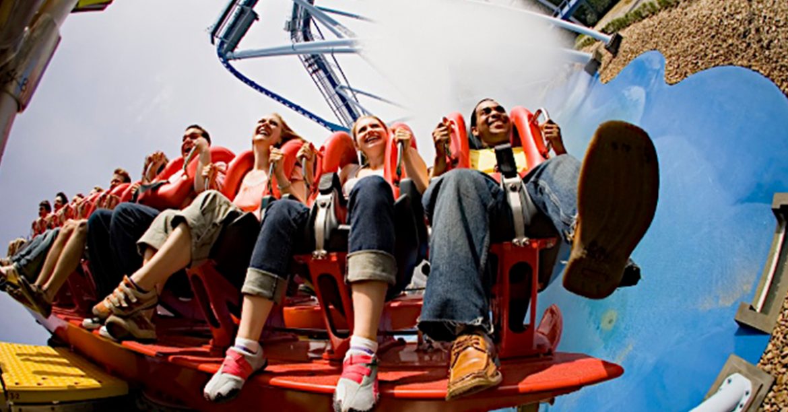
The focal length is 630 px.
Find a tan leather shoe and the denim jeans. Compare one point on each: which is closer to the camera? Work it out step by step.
Tan leather shoe: pixel (471, 366), depth: about 161.3 cm
Denim jeans: pixel (473, 233), depth: about 188.9 cm
Compare the depths: 161.3 < 188.9
Closer: tan leather shoe
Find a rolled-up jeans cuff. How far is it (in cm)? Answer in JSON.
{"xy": [371, 266], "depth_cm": 190.2}
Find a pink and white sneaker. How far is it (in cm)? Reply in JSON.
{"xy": [233, 374], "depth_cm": 184.3}
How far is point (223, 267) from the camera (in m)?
2.40
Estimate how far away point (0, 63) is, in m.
0.93
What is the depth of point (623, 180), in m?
1.61
